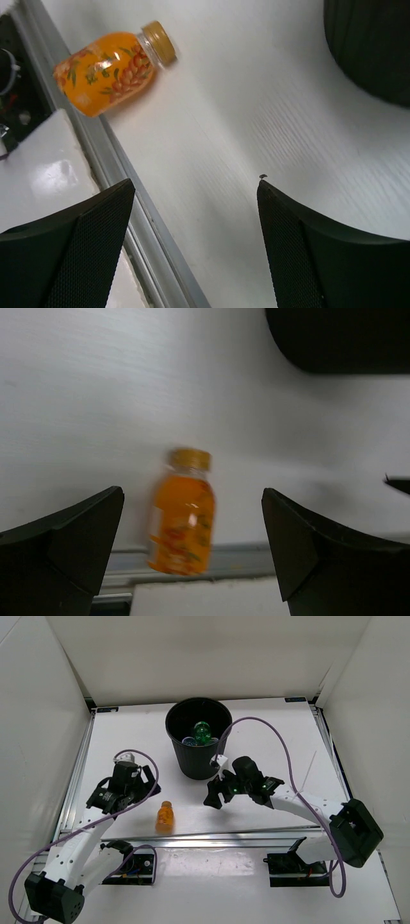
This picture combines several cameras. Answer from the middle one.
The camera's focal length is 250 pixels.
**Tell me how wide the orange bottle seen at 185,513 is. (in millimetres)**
63 millimetres.

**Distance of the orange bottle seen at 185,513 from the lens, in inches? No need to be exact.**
9 inches.

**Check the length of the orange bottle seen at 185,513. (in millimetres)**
122 millimetres.

